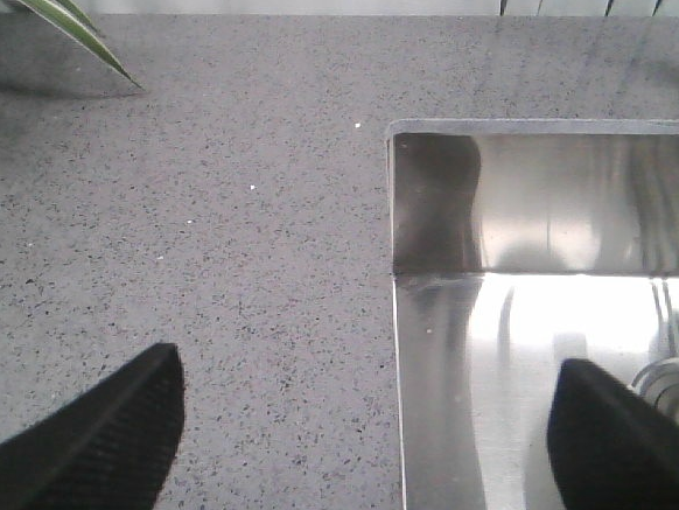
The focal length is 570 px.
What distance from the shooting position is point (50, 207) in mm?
412

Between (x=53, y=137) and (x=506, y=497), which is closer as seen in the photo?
(x=506, y=497)

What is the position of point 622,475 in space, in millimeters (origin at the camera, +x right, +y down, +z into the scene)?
(43, 33, 89)

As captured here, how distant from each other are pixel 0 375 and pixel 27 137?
0.213 metres

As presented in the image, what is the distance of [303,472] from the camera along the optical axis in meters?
0.300

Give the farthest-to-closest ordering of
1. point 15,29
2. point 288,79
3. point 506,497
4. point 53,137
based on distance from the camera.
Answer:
point 15,29, point 288,79, point 53,137, point 506,497

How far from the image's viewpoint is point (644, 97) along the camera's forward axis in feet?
1.631

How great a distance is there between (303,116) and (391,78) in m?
0.094

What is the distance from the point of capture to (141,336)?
347 mm

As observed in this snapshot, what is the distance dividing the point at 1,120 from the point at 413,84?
349 millimetres

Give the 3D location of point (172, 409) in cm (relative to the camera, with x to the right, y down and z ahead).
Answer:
(-3.1, 2.8, 10.8)

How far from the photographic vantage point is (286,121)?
47.2 cm

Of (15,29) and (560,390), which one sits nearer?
(560,390)

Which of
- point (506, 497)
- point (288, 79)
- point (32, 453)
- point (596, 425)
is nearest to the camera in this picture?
point (32, 453)

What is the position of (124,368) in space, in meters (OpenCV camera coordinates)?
(-0.037, 0.020, 0.102)

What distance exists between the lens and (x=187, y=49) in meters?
0.539

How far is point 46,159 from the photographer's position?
44.3cm

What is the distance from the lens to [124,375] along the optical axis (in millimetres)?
98

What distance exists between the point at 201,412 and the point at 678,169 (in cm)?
41.1

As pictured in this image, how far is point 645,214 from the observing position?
47.1 centimetres

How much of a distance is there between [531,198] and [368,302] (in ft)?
0.638

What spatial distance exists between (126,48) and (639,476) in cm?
56.5

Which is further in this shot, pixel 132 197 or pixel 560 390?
pixel 132 197
